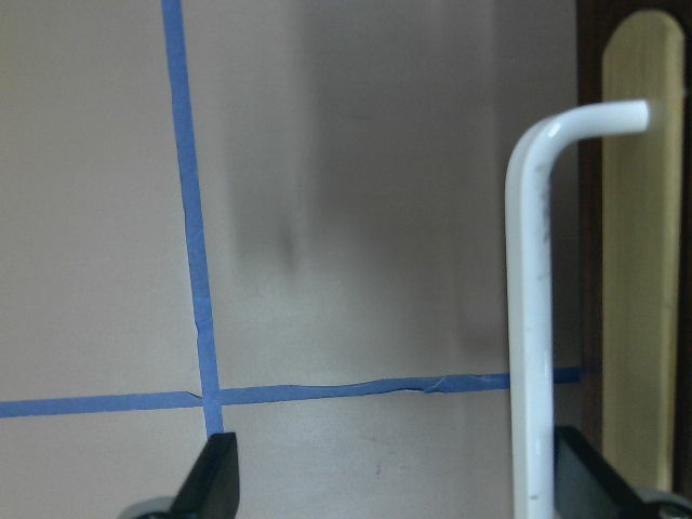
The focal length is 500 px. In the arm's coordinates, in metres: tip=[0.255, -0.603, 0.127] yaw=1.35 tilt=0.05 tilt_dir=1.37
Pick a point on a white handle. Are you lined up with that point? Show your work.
White handle: at (527, 188)
Spot straight below the gripper: (360, 334)
Gap right in the image ≈ 0.039 m
Gap up in the image ≈ 0.079 m
Image right, in the arm's axes = (cos(yaw), sin(yaw)) = (cos(1.35), sin(1.35)) = (0.219, 0.976)
Image up, in the arm's axes = (-sin(yaw), cos(yaw)) = (-0.976, 0.219)
Move = gap right × image right + gap up × image up = 0.039 × (0.219, 0.976) + 0.079 × (-0.976, 0.219) = (-0.069, 0.055) m
New position = tip + move = (0.255, -0.603) + (-0.069, 0.055) = (0.186, -0.548) m
Length of the move = √((-0.069)² + 0.055²) = 0.088 m
Lined up (within 0.02 m)? 0.088 ≥ 0.02, so no
